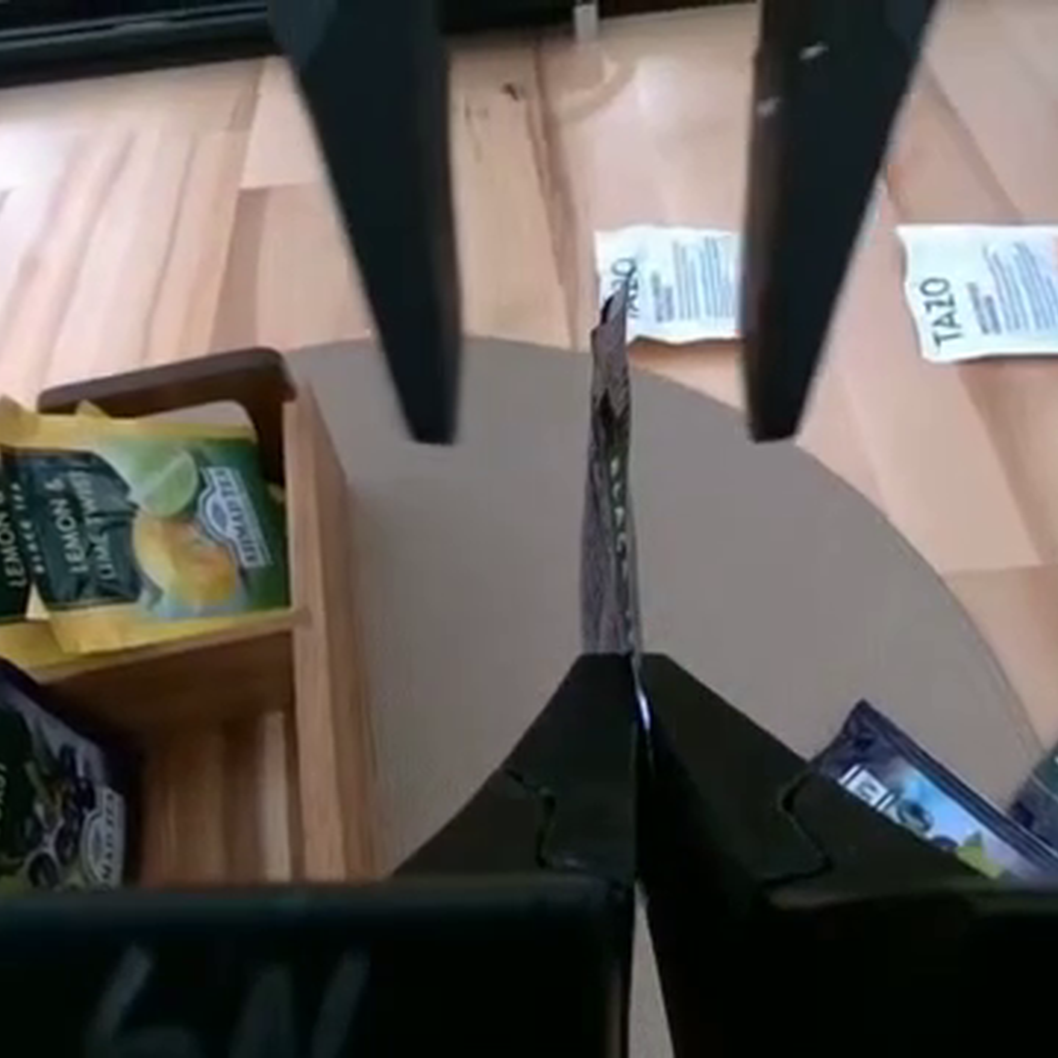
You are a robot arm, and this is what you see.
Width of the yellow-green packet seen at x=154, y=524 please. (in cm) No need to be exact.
7 cm
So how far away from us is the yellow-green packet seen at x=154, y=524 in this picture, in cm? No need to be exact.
25 cm
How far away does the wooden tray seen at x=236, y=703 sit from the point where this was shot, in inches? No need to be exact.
10 in
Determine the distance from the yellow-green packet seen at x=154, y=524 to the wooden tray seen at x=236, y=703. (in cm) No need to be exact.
5 cm
